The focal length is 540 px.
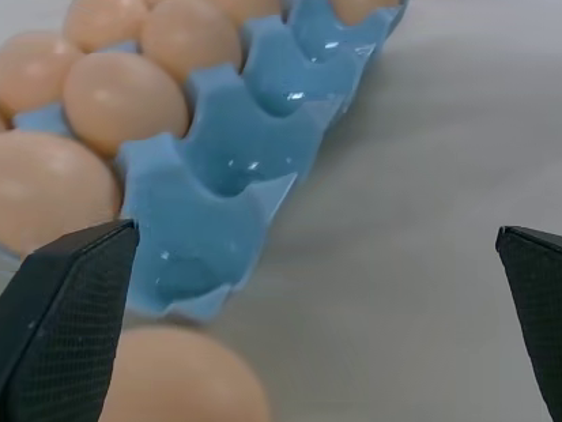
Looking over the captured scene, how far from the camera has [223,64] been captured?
217 millimetres

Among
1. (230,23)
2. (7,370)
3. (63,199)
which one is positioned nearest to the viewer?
(7,370)

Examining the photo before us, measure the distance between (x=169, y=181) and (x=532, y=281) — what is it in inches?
4.70

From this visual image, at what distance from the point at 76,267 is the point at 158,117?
5.06 inches

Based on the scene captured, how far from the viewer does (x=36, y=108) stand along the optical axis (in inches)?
7.78

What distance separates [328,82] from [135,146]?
98 mm

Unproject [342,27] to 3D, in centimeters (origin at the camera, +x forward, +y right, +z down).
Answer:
(27.4, 3.1, -9.4)

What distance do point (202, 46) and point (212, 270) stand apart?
9.7 cm

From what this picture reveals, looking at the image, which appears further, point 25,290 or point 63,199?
point 63,199

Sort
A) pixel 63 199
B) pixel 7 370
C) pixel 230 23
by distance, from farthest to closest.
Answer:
pixel 230 23 → pixel 63 199 → pixel 7 370

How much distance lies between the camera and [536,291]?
90mm

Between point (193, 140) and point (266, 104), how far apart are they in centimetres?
4.2

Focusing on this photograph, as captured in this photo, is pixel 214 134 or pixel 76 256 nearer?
pixel 76 256

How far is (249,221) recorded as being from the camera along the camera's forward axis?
0.181 meters

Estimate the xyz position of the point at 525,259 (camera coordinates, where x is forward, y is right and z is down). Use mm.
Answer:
(95, 43, 9)

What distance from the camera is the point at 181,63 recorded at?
21.7cm

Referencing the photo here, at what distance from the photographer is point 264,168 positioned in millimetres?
206

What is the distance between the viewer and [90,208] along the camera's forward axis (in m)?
0.168

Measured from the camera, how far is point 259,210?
0.589 ft

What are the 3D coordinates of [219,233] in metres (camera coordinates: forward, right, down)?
(0.180, -0.021, 0.008)

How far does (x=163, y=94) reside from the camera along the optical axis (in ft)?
0.645

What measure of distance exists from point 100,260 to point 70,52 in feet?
0.500

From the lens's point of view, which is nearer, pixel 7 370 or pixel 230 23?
pixel 7 370
